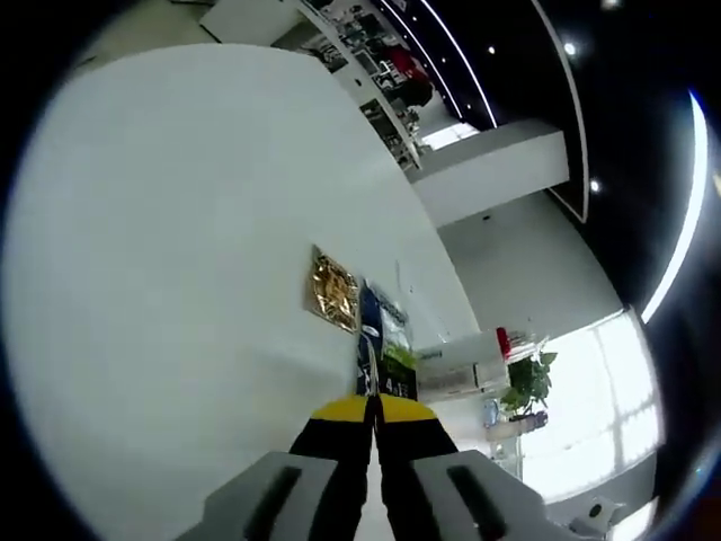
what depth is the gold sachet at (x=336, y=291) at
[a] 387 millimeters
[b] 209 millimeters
[b] 209 millimeters
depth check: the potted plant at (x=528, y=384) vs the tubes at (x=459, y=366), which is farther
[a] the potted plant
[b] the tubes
[a] the potted plant
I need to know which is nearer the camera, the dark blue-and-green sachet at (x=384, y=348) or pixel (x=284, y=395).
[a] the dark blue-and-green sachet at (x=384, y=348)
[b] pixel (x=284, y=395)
[b] pixel (x=284, y=395)
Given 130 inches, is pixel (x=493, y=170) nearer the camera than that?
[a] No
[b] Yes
[b] Yes
